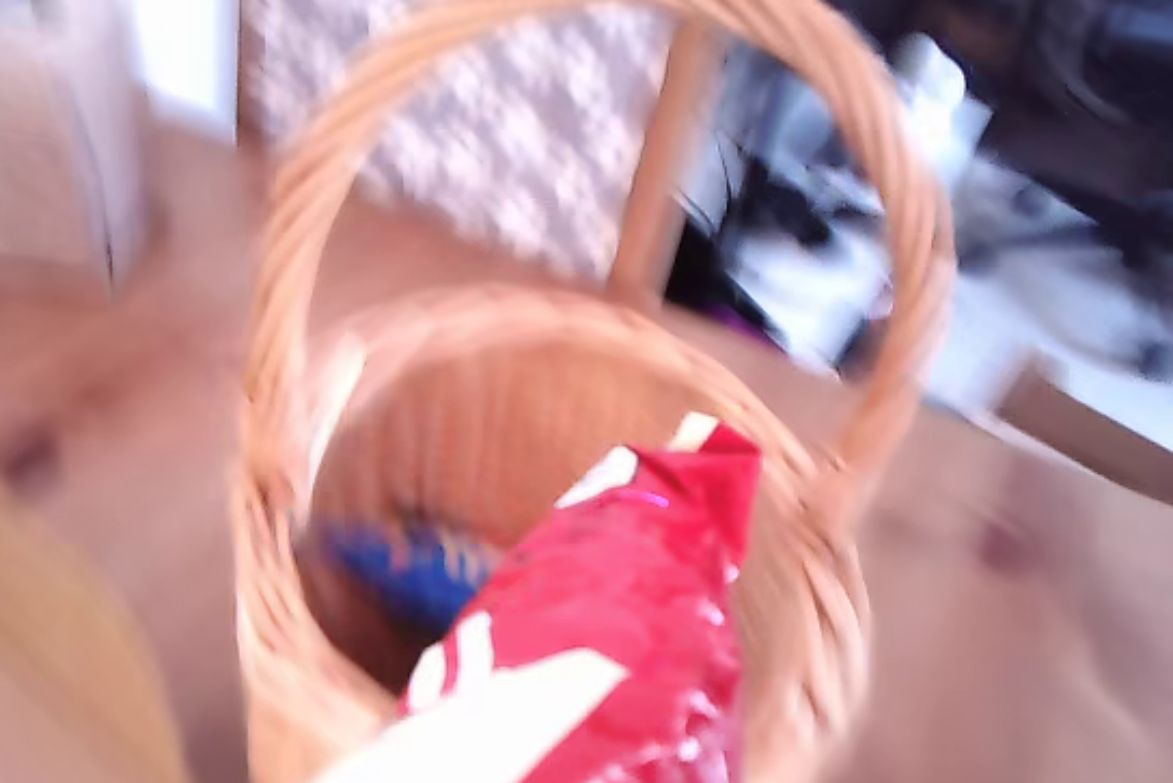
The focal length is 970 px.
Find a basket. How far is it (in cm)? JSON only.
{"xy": [456, 406], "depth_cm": 37.2}
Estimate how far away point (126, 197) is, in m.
0.55
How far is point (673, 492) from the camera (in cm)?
11.2
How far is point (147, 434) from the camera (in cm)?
47.5
